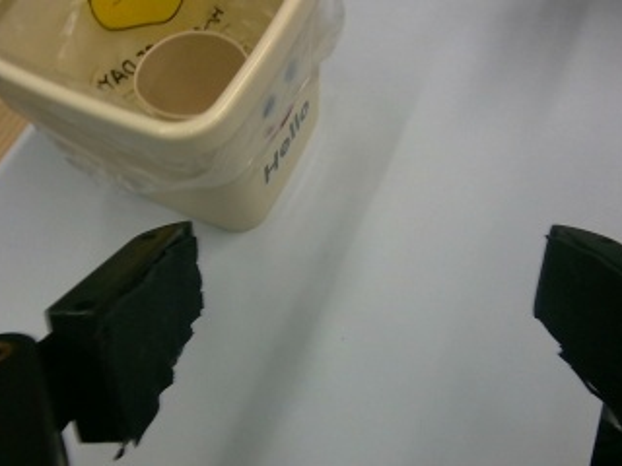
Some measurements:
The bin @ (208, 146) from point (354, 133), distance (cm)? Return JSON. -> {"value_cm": 18.1}
